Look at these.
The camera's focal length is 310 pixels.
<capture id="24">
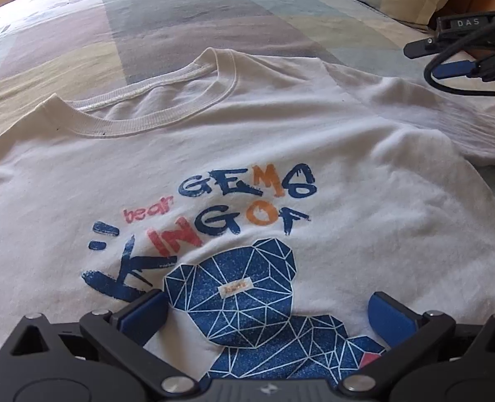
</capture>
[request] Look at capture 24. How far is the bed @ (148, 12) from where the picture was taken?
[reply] 40.2 centimetres.
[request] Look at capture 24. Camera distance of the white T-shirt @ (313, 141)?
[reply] 22.1 centimetres.
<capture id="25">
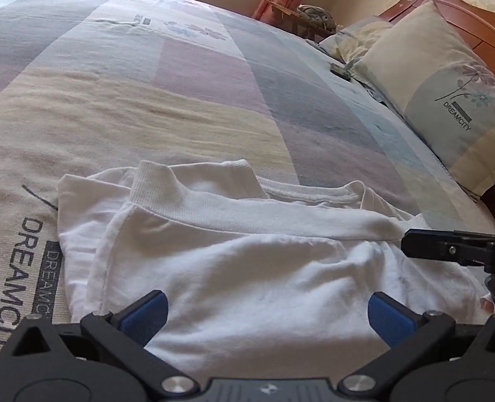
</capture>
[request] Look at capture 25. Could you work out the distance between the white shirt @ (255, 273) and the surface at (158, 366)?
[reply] 14.9 centimetres.
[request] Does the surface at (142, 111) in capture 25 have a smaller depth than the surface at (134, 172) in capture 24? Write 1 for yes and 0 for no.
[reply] 0
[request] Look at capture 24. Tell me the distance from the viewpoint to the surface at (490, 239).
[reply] 18.2 centimetres.
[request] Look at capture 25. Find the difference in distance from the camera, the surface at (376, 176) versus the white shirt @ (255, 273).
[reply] 22.6 centimetres.
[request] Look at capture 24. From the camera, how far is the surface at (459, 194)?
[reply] 20.0 centimetres.
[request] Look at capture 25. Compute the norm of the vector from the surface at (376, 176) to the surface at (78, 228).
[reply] 40.4 centimetres.
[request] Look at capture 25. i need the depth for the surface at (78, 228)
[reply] 18.2 centimetres.
